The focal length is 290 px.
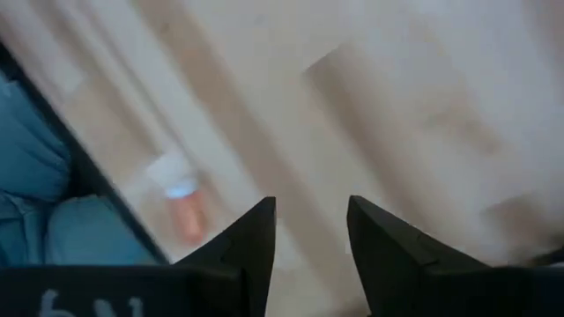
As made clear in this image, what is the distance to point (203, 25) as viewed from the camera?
8.77 inches

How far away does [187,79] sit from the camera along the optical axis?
24.0 cm

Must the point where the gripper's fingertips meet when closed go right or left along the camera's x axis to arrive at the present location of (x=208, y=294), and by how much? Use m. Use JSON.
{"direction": "left", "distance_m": 0.022}

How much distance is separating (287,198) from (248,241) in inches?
7.11

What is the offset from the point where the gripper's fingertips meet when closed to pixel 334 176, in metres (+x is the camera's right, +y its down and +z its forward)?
(0.028, -0.006, 0.122)

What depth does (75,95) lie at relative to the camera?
0.28 m

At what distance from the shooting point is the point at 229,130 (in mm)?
244

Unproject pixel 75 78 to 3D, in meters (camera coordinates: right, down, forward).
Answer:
(-0.202, -0.079, 0.271)

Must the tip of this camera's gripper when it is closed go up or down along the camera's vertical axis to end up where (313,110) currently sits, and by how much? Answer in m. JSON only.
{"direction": "up", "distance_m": 0.057}

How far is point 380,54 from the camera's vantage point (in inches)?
7.70

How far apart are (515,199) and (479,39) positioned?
11.4 cm

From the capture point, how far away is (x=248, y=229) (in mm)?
76

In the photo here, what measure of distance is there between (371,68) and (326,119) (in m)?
0.05

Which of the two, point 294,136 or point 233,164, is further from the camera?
point 233,164

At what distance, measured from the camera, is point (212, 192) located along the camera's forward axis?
0.882 ft

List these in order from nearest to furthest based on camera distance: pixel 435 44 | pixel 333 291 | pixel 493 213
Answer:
pixel 435 44
pixel 493 213
pixel 333 291

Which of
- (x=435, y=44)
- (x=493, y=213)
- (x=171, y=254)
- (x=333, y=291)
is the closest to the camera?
(x=435, y=44)

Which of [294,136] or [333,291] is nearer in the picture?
[294,136]

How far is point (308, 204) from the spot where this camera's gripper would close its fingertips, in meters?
0.14

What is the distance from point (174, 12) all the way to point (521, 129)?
26.5 cm

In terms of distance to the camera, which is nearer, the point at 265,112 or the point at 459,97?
the point at 459,97

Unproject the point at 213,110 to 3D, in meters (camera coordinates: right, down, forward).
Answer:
(-0.062, -0.043, 0.242)

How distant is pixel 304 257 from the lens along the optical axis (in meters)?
0.26

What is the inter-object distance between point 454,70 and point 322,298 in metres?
0.22

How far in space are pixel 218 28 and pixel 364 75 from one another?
4.61 inches

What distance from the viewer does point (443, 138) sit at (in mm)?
201

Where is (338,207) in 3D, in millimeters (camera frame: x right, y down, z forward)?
(44, 39, 239)
